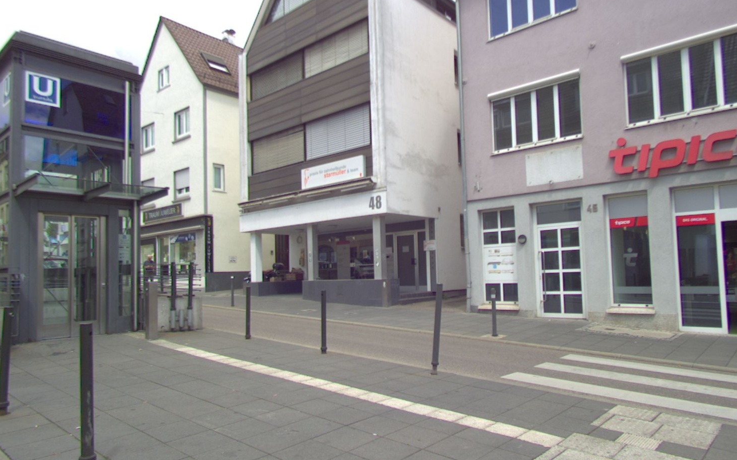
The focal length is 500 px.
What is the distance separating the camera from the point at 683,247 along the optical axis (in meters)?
10.4

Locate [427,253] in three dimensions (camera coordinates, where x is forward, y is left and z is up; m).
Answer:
(17.67, -2.08, -0.82)

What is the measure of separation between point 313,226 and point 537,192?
855cm

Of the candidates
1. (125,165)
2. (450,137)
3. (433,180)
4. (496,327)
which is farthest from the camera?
(450,137)

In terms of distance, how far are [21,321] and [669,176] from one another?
1236 centimetres

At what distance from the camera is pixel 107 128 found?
33.2 ft

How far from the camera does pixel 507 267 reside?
1301 cm

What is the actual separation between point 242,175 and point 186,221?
4695 mm

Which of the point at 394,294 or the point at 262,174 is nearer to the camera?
the point at 394,294

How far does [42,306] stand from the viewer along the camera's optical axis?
333 inches

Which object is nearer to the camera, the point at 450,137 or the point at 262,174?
the point at 450,137

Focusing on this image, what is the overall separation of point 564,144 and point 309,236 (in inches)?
500

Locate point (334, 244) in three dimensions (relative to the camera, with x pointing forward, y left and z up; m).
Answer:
(24.27, 1.67, -0.66)

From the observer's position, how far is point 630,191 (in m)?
11.0

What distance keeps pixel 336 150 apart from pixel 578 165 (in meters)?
8.46

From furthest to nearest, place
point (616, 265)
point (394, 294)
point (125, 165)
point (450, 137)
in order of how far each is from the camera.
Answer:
point (450, 137)
point (394, 294)
point (616, 265)
point (125, 165)

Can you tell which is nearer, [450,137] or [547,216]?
[547,216]

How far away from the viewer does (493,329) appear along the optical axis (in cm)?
1071

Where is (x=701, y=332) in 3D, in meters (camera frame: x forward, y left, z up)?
(10.02, -6.73, -2.02)

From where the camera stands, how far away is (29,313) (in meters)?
8.12

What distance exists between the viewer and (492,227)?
13.7 m

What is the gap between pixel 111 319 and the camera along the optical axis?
29.5ft

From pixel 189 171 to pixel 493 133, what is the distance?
15.8 metres
